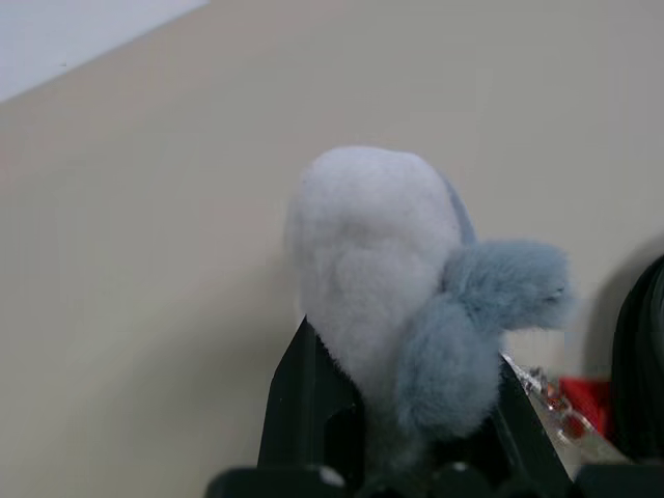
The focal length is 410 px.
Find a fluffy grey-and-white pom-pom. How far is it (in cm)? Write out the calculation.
Position in the image: (399, 281)
Edge pixels: (383, 149), (485, 416)
Size in the image = √((485 − 383)² + (416 − 149)²) = 286 px
Actual size ≈ 5.0 cm
Depth = focal length × actual size / size in the image = 410 × 5.0 / 286 = 7.2 cm
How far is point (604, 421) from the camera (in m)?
0.134
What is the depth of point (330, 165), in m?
0.080
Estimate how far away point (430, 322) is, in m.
0.063
